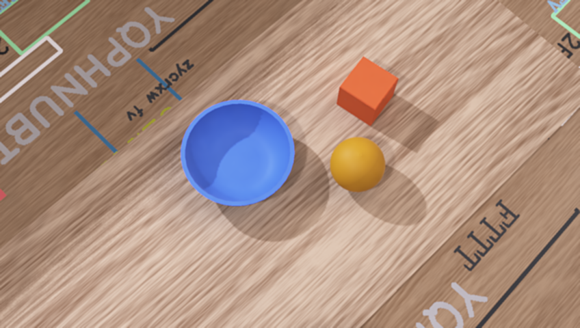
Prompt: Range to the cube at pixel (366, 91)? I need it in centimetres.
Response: 51.8

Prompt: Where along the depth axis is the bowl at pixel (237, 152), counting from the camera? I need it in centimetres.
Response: 53.0

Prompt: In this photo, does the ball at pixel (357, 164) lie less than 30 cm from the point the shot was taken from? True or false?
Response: False.

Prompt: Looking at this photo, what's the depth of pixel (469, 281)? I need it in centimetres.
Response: 50.4

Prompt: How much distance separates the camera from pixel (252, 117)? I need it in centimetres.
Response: 53.0

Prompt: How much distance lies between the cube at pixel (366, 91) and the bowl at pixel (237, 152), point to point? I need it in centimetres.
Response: 10.6

